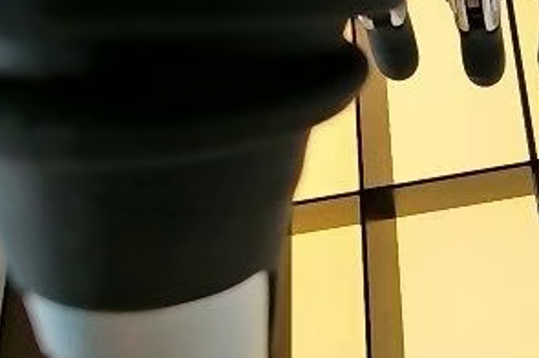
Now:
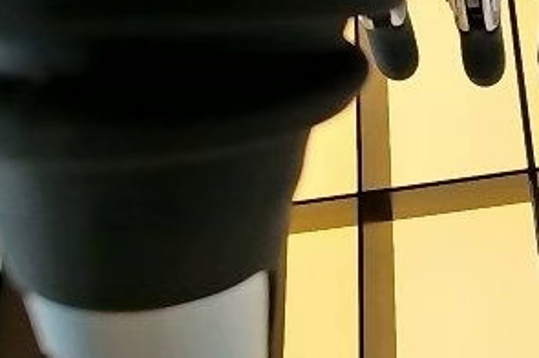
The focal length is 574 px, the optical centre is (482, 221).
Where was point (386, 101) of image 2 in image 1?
[386, 101]
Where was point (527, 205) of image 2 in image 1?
[530, 198]
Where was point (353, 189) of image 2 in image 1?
[354, 187]
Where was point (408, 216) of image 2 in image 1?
[411, 213]
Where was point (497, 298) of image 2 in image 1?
[503, 292]
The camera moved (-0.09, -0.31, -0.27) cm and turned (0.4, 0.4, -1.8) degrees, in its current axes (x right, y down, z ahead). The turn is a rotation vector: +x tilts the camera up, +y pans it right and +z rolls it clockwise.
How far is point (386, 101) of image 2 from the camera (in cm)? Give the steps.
Match in image 1: (386, 101)
Lens distortion: small
Corrected for the turn = (386, 101) rotated by (-0.4, -0.4, 1.8) degrees = (386, 102)
Disparity in y = 102 − 101 = 1 px, too small to triangulate
Estimated depth ≈ 83.9 cm
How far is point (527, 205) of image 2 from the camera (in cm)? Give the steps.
Match in image 1: (530, 198)
Lens distortion: small
Corrected for the turn = (530, 198) rotated by (-0.4, -0.4, 1.8) degrees = (527, 203)
Disparity in y = 203 − 205 = -2 px, too small to triangulate
Estimated depth ≈ 77.8 cm
